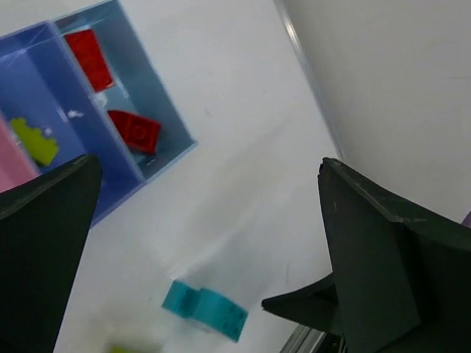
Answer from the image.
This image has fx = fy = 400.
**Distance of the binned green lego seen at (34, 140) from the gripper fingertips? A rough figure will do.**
25 cm

